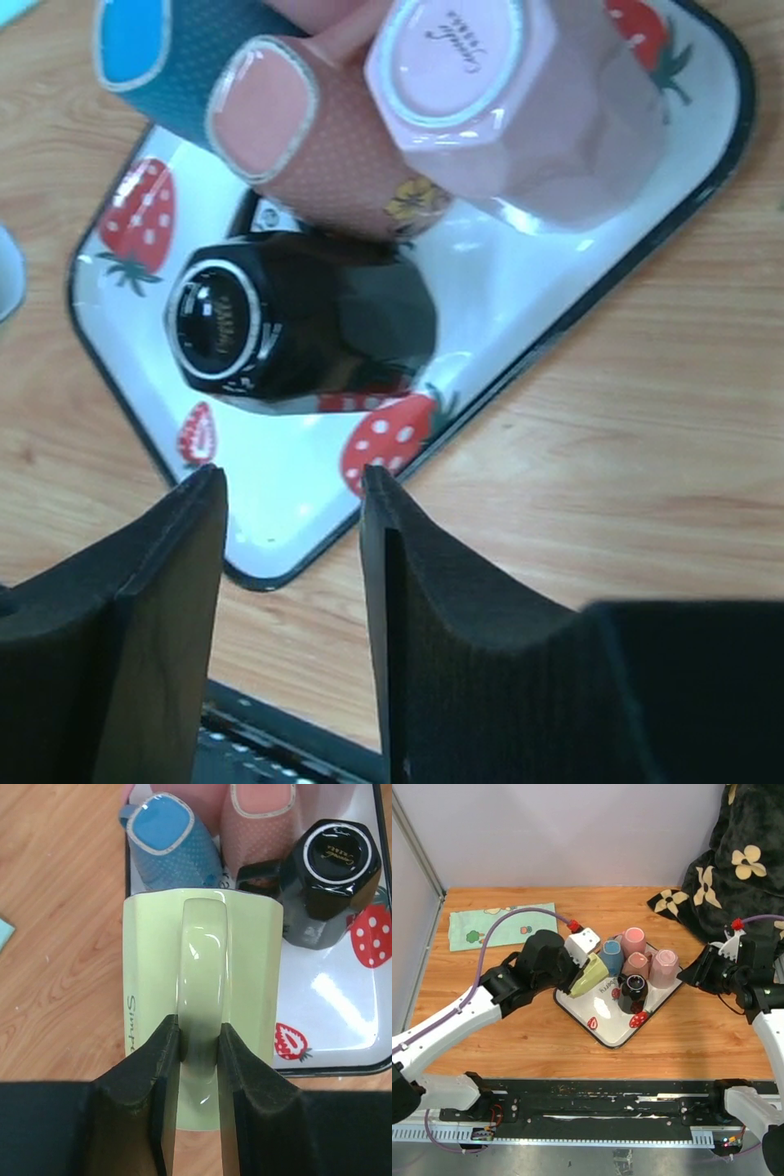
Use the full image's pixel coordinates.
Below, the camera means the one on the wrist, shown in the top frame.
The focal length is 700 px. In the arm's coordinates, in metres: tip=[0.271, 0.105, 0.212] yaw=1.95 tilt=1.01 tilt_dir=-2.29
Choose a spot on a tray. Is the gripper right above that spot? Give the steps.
Tray: at (484, 278)
Going straight down, the gripper lands at: (566, 427)
Gap right in the image: about -0.036 m
Gap up in the image: about 0.068 m
Image right, in the arm's axes = (cos(yaw), sin(yaw)) = (cos(1.95), sin(1.95)) = (-0.370, 0.929)
Image up, in the arm's axes = (-sin(yaw), cos(yaw)) = (-0.929, -0.370)
Move = gap right * image right + gap up * image up = -0.036 * (-0.370, 0.929) + 0.068 * (-0.929, -0.370) = (-0.050, -0.059) m
New position = tip + move = (0.271, 0.105) + (-0.050, -0.059) = (0.221, 0.046) m
Distance to move = sqrt((-0.050)^2 + (-0.059)^2) = 0.077 m
Lined up (within 0.02 m)? 0.077 >= 0.02, so no
